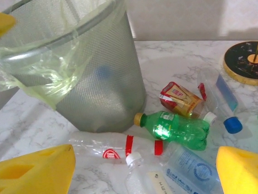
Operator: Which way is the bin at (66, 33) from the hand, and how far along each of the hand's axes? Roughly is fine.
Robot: Approximately 100 mm left, 37 mm up and 160 mm forward.
